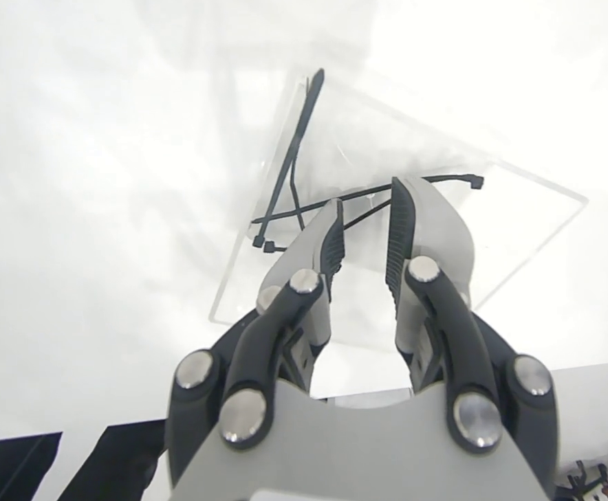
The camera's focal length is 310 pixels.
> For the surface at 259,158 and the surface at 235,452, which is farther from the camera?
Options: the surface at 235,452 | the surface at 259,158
the surface at 259,158
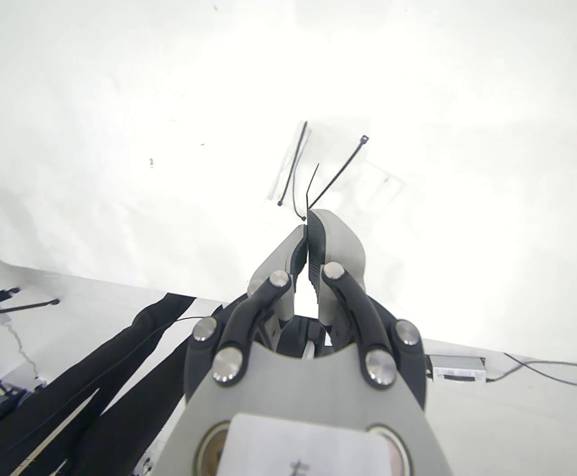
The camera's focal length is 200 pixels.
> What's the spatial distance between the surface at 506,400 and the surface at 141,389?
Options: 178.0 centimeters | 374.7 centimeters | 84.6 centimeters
178.0 centimeters
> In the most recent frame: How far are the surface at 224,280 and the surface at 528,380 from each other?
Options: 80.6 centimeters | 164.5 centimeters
164.5 centimeters
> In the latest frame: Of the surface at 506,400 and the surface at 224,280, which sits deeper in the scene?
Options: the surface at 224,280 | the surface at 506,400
the surface at 506,400
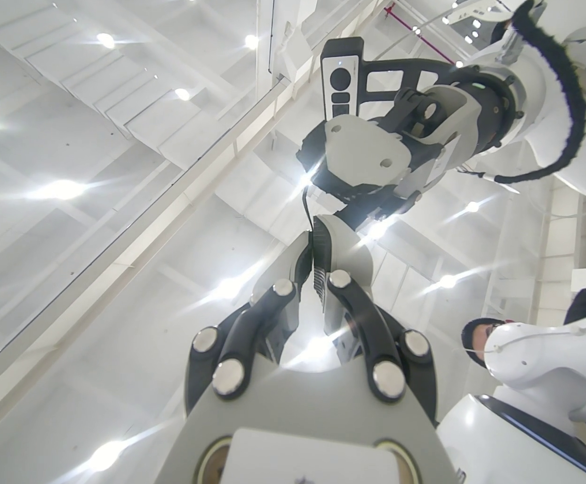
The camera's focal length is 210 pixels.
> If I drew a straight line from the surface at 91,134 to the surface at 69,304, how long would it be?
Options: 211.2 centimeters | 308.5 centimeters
308.5 centimeters
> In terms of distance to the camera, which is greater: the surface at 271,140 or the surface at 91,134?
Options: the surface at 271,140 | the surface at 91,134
the surface at 271,140
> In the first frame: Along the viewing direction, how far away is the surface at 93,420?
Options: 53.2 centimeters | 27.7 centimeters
27.7 centimeters
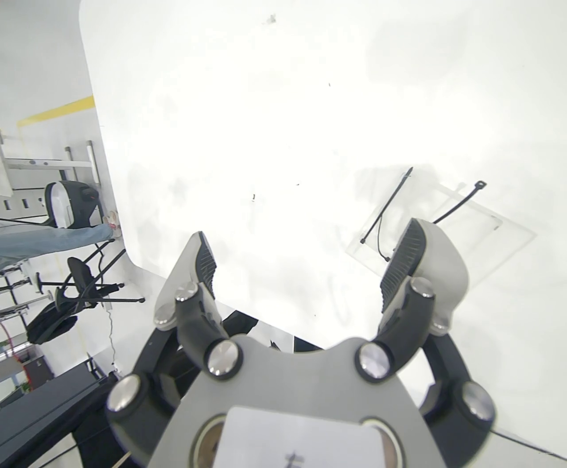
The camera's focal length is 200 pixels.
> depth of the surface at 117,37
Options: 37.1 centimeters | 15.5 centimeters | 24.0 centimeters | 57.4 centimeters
37.1 centimeters
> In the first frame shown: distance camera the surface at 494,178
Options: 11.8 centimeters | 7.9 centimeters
11.8 centimeters
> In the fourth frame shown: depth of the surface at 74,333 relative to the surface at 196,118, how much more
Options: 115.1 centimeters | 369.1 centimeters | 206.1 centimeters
369.1 centimeters
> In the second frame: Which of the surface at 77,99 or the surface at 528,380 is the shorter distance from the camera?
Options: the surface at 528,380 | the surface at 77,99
the surface at 77,99
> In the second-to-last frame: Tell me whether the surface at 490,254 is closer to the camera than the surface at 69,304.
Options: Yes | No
No
